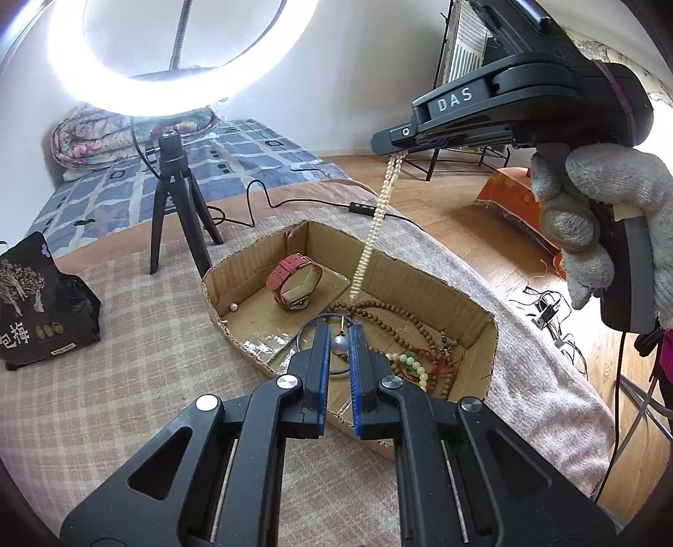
Estimate depth: the spot at pixel [449, 196]. Reply in plain English.
Somewhere near 155.9 cm.
What depth would a depth sensor at the camera report for the spot at pixel [308, 87]? Reply in plain English.
I'd say 137.1 cm.
quick q: the spot at pixel [308, 450] under 30 cm from the cam? True or false?
True.
Depth comparison between the spot at pixel [468, 154] and the spot at pixel [405, 450]: which is farther? Reply in plain English.
The more distant is the spot at pixel [468, 154].
Can you estimate how far the spot at pixel [550, 301] is from the spot at pixel [384, 304]? Reply in plain English.
I get 102.1 cm.
